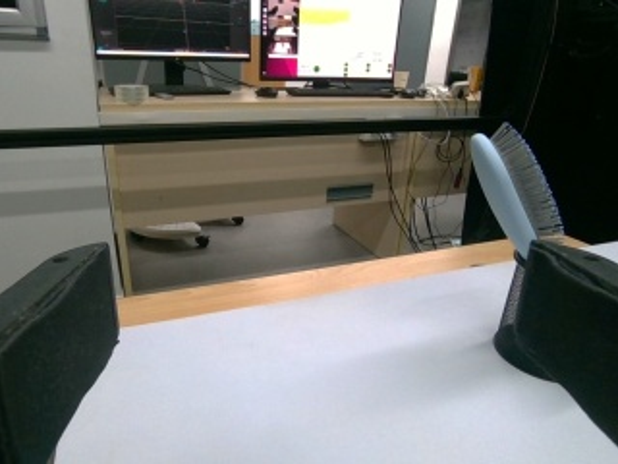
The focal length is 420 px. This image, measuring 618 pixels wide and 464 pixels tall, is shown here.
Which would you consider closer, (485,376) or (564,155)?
(485,376)

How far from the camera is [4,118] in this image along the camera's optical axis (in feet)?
3.68

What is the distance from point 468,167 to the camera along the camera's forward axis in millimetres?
1887

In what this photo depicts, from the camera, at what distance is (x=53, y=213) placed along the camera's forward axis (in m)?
1.26

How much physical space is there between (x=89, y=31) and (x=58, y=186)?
470 mm

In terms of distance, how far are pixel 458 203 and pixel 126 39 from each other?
5.148 ft

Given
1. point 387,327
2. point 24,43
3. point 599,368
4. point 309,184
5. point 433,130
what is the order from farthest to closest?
point 309,184 → point 433,130 → point 24,43 → point 387,327 → point 599,368

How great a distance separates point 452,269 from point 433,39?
508.5cm

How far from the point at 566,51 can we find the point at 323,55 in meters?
0.87

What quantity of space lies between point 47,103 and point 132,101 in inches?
9.44

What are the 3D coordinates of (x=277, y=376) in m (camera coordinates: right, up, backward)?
(-0.029, -0.127, -0.368)

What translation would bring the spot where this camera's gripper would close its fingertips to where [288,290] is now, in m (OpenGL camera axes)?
(-0.027, -0.068, -0.427)

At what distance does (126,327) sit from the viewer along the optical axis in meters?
0.41

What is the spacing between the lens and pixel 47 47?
1108mm

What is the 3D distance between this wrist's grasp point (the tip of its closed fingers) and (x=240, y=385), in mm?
274

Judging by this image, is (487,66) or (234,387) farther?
(487,66)

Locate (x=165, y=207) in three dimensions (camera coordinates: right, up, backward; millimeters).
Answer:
(-512, 86, -1448)

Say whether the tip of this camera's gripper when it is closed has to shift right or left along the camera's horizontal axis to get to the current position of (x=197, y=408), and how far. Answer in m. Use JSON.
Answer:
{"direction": "left", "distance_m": 0.087}

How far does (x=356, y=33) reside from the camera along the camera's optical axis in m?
1.79

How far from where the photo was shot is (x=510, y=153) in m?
0.34

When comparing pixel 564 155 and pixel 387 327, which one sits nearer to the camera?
pixel 387 327

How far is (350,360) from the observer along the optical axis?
0.39 meters

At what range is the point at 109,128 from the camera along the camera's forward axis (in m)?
0.98

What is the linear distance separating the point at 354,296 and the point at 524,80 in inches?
50.55

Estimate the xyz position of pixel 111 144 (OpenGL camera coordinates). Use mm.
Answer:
(-489, 217, -991)

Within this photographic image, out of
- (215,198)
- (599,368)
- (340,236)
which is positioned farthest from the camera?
(340,236)

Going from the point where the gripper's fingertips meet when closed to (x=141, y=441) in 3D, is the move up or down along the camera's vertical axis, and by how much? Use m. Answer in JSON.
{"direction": "down", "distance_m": 0.144}
